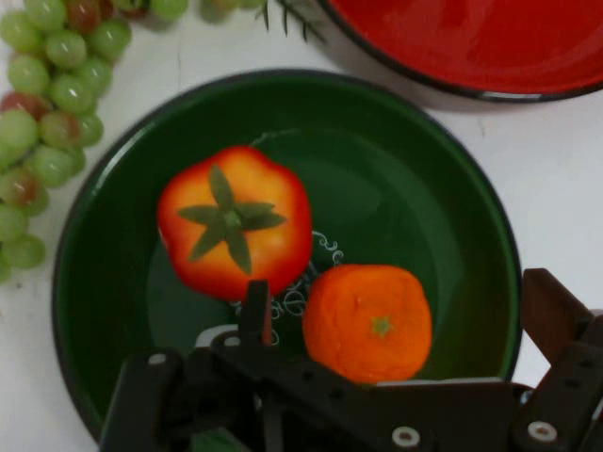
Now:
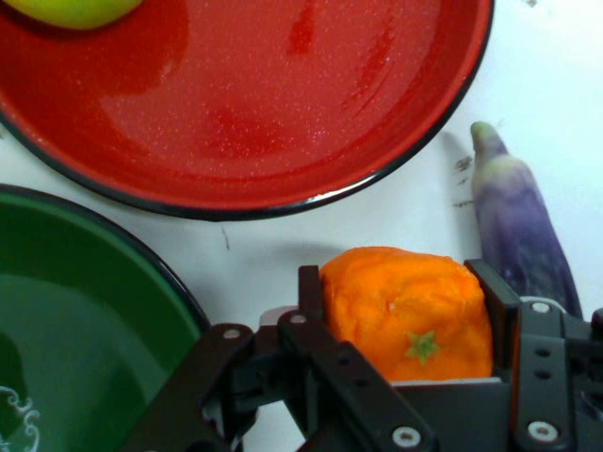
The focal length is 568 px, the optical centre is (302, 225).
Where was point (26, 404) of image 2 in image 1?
[333, 245]
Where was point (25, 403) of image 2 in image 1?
[332, 245]
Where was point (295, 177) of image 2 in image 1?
[548, 76]
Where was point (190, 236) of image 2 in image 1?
[453, 125]
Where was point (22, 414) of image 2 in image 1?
[330, 253]
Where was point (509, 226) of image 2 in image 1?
out of view
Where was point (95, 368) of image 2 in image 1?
[386, 221]
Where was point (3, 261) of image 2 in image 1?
[316, 135]
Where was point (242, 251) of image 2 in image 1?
[495, 139]
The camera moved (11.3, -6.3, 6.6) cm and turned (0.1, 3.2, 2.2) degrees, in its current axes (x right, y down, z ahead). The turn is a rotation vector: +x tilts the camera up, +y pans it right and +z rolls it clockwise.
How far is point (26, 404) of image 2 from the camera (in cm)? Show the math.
Same point in image 1: (333, 245)
Lens distortion: small
Corrected for the turn = (333, 245) rotated by (-0.1, -3.2, -2.2) degrees = (302, 245)
Shift in x = 302 - 26 = 276 px
Pixels from centre = 302 - 302 = 0 px
Depth = (focal length · move right - pixels from centre · move ahead) / shift = (568 · 11.3 - 0 · 6.6) / 276 = (6418.4 - 0) / 276 = 6418.4 / 276 = 23.3 cm
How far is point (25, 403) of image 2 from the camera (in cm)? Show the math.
Same point in image 1: (332, 245)
Lens distortion: small
Corrected for the turn = (332, 245) rotated by (-0.1, -3.2, -2.2) degrees = (301, 245)
Shift in x = 301 - 25 = 276 px
Pixels from centre = 301 - 302 = -1 px
Depth = (focal length · move right - pixels from centre · move ahead) / shift = (568 · 11.3 - (-1) · 6.6) / 276 = (6418.4 - (-6.6)) / 276 = 6425 / 276 = 23.3 cm
